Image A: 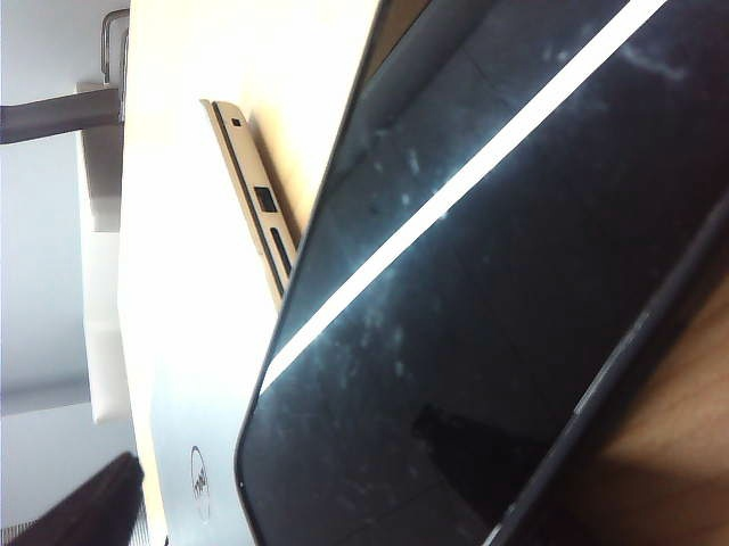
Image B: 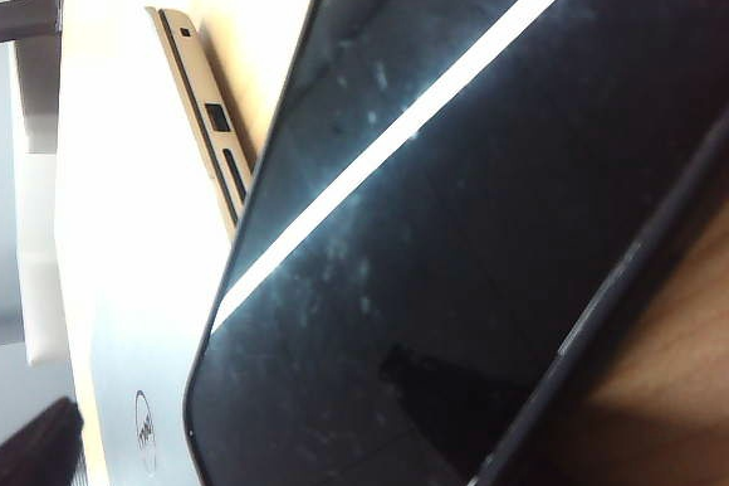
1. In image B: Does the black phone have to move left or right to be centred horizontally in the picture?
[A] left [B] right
[A]
